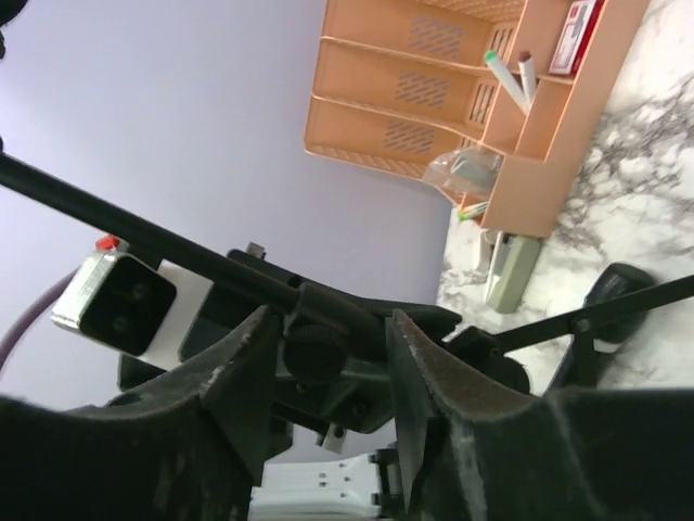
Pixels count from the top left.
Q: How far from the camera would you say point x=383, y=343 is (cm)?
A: ~16.0 centimeters
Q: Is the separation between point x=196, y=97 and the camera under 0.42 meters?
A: no
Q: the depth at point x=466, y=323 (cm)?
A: ~66.0 centimeters
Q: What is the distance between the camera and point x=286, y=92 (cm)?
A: ~73.9 centimeters
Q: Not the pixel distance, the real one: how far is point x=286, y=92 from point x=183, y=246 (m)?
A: ~0.662 meters
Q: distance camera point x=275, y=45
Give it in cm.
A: ~72.6 centimeters
